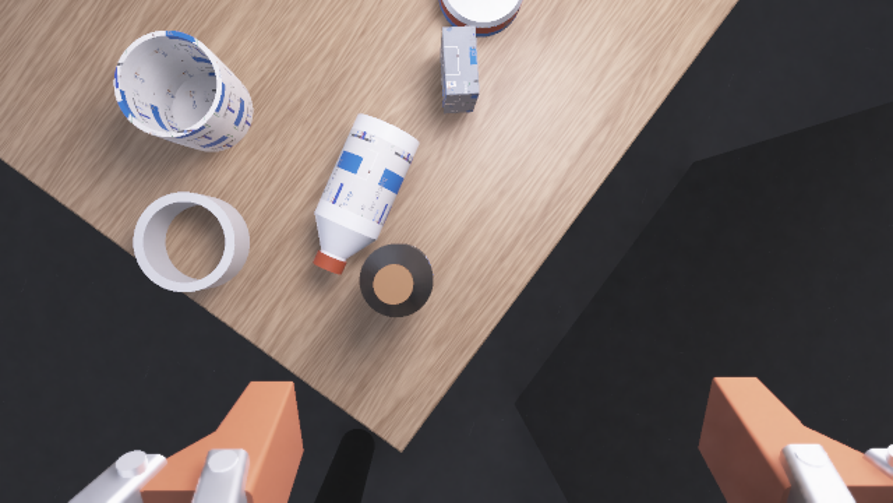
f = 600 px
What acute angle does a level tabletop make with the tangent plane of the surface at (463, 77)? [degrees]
0
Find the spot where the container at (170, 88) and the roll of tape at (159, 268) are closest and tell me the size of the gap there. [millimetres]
43
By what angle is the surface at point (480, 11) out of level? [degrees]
0
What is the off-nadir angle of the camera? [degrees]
2
